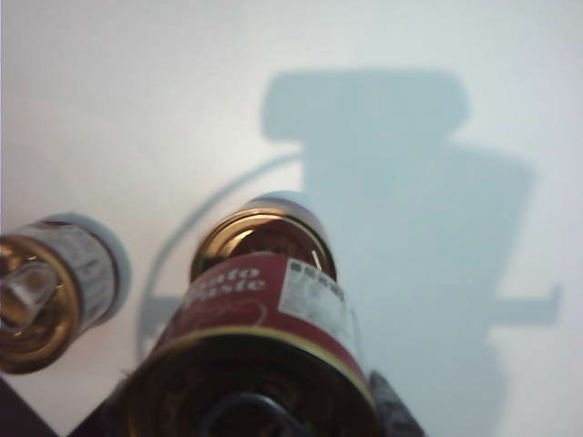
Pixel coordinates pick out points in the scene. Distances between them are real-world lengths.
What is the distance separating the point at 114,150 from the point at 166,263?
5.5 centimetres

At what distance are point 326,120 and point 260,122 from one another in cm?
2.8

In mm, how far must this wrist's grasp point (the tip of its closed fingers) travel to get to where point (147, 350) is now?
123

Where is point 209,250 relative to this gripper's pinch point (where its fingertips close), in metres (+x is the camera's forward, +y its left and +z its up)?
(0.056, 0.023, 0.025)

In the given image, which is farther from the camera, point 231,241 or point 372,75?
point 372,75

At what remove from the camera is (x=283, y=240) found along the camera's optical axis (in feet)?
0.495

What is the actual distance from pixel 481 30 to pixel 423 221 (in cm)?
8.2

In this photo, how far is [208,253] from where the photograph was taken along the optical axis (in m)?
0.152

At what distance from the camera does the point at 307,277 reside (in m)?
0.108

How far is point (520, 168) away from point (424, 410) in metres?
0.120

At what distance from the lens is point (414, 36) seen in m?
0.172

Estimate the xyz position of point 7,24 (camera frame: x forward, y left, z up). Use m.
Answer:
(0.176, 0.124, 0.083)

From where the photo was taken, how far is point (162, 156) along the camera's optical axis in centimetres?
18.3

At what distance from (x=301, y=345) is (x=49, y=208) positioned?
0.158 meters

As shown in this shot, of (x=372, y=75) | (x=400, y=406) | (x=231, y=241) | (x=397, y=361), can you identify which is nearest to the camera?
(x=400, y=406)

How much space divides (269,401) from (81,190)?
0.145m

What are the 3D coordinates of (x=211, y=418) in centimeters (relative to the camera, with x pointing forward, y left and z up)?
(8.7, 1.8, -4.2)

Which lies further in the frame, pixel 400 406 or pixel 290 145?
pixel 290 145

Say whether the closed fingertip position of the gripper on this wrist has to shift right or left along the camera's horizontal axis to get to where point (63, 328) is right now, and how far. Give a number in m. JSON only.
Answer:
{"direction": "left", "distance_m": 0.078}

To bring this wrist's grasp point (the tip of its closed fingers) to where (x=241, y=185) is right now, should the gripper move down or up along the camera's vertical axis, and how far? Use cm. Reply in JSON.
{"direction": "up", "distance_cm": 5.1}

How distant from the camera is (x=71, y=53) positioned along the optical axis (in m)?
0.177

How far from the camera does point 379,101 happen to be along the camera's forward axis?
176 millimetres

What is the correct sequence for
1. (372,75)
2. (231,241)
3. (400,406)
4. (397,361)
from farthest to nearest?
(397,361)
(372,75)
(231,241)
(400,406)

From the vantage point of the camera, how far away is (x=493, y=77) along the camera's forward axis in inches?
6.82

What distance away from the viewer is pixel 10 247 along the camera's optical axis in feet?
0.509

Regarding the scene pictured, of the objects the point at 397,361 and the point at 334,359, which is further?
the point at 397,361

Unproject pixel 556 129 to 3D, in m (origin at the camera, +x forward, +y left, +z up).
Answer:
(0.176, -0.110, 0.037)
